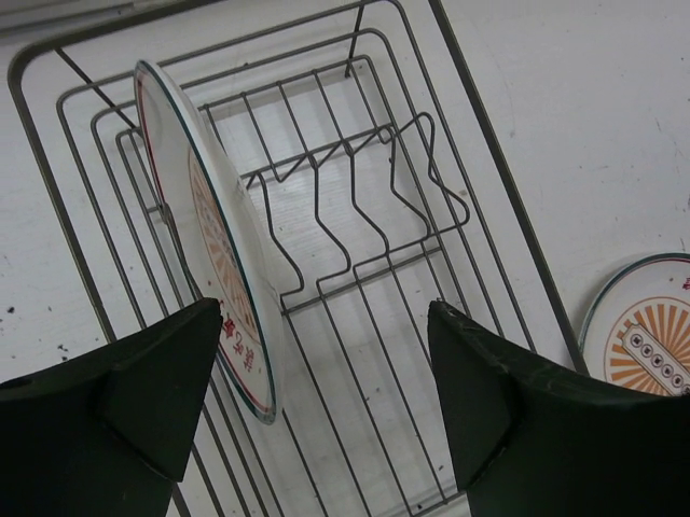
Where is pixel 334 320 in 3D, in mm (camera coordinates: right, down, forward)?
(-2, 48, 354)

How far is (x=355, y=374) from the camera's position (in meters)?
0.355

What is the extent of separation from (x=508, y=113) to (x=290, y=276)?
9.76 inches

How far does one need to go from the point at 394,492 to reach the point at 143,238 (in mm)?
295

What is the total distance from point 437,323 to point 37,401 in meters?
0.105

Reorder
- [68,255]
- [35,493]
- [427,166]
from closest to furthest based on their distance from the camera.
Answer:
1. [35,493]
2. [68,255]
3. [427,166]

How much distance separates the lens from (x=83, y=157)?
0.332m

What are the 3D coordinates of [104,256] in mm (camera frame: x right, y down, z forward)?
(-183, -4, 331)

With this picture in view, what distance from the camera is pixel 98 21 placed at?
339 millimetres

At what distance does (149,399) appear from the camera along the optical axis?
3.73 inches

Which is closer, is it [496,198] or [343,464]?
[343,464]

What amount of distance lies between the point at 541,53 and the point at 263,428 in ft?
1.377

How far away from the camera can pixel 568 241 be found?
1.275 ft

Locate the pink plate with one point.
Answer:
(205, 221)

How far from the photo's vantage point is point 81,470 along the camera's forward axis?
7.1cm

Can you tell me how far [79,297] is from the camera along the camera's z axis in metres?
0.327

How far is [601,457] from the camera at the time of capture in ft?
0.179
